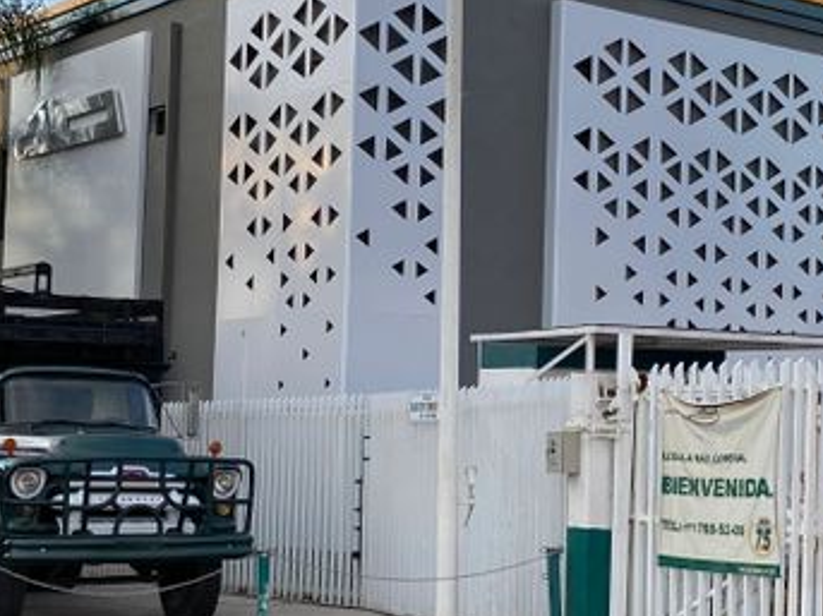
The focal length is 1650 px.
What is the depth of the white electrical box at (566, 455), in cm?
1269.5
